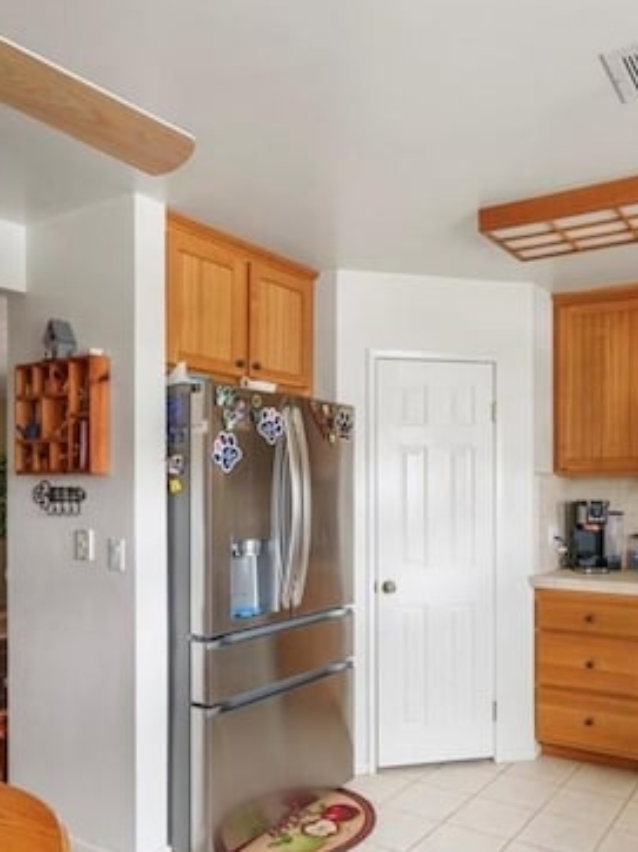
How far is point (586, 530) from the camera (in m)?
3.816
